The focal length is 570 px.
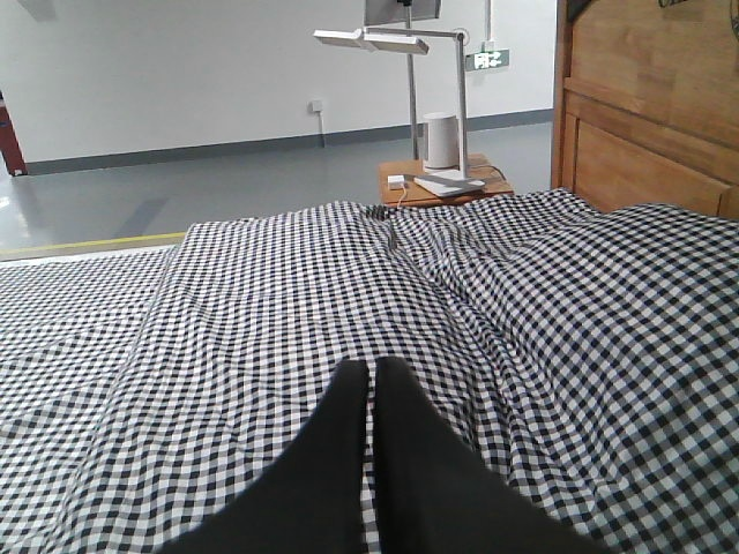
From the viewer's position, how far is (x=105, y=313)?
122.0 centimetres

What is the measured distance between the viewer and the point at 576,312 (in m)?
0.783

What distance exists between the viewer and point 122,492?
0.629m

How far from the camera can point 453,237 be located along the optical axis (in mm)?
1257

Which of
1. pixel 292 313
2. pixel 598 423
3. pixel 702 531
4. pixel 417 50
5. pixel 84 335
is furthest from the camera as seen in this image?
pixel 417 50

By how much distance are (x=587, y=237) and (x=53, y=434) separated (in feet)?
2.876

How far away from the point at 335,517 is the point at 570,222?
1.342m

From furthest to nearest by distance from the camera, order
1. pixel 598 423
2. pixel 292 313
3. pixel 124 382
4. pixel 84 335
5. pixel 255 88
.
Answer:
pixel 255 88, pixel 84 335, pixel 292 313, pixel 124 382, pixel 598 423

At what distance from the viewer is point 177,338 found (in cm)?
93.5

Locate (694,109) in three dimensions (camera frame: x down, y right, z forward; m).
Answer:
(-0.250, 0.530, 0.949)

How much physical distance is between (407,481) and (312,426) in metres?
0.020

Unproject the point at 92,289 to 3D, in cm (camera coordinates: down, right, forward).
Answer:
(6.8, -65.6, 134.4)

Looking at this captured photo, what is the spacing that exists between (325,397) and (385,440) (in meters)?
0.013

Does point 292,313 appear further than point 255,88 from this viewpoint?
No

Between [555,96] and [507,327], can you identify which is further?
[555,96]

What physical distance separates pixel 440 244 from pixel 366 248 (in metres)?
0.178

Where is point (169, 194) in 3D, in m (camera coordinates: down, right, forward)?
(-0.460, -1.420, 3.992)

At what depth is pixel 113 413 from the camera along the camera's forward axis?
761 millimetres

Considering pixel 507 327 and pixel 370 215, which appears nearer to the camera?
pixel 507 327

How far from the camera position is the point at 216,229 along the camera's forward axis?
1432 millimetres

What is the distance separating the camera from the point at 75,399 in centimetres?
93.3

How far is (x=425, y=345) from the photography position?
2.761 ft

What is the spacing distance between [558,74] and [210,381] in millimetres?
1183
